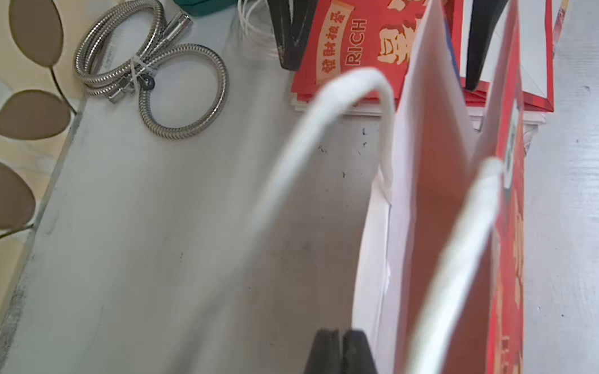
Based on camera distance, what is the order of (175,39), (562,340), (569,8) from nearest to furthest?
(562,340), (569,8), (175,39)

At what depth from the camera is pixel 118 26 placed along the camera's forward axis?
0.601m

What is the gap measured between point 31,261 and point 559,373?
1.967 feet

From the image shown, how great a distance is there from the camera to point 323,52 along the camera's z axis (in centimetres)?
42.0

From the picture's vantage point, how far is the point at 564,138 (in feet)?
1.093

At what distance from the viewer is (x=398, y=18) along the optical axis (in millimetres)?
397

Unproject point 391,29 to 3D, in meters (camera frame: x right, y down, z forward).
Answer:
(0.103, -0.165, 0.397)

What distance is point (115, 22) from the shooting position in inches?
23.44

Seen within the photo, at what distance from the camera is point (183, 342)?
0.431 metres

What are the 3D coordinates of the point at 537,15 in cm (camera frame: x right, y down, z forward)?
(24.9, -16.8, 35.4)

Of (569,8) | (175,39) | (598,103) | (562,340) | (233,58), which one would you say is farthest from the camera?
(175,39)

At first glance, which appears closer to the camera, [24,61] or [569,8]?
[569,8]

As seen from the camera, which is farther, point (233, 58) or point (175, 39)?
point (175, 39)

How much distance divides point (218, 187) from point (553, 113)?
14.51 inches

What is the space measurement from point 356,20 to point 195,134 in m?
0.240

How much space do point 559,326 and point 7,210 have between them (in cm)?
64.1

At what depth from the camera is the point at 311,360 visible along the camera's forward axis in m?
0.087

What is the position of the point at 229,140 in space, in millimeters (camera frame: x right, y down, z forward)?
(-83, -56, 473)

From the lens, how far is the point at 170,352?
1.427ft

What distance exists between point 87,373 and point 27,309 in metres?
0.126

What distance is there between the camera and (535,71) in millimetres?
343

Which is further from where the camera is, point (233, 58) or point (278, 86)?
point (233, 58)

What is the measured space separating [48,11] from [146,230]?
0.335 m
